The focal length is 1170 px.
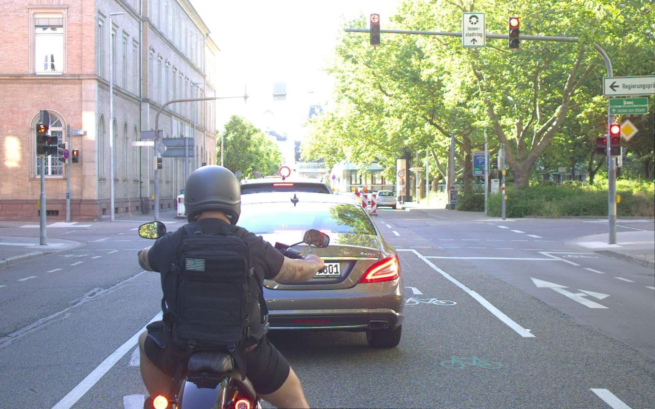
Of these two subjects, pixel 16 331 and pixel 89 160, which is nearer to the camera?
pixel 16 331

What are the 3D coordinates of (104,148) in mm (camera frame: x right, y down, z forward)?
(-9119, -2116, 48303)

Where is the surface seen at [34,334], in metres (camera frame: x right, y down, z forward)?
(-3.03, 1.39, 12.18)

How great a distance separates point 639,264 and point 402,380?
16163mm

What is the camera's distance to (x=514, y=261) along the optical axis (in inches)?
936

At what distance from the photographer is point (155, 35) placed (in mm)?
60708

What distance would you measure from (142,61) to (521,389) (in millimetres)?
50322

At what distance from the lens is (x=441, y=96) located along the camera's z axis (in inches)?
2833

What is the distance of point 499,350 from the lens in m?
10.9

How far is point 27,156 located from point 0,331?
37040mm

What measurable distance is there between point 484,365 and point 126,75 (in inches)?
1801

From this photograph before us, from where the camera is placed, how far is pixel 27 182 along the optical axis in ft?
159

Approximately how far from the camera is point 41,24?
48292 mm

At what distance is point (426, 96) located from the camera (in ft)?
229

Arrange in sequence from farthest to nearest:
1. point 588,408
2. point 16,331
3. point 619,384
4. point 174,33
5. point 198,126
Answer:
point 198,126, point 174,33, point 16,331, point 619,384, point 588,408

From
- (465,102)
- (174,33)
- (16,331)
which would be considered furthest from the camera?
(174,33)

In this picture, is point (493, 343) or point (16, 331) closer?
point (493, 343)

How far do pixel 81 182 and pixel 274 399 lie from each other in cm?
4410

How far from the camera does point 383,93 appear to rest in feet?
253

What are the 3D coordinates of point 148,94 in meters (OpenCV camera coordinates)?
(-8.84, -5.25, 58.45)

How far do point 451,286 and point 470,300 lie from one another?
2.21 m

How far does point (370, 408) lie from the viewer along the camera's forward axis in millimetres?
8051

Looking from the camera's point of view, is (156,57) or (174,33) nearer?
(156,57)
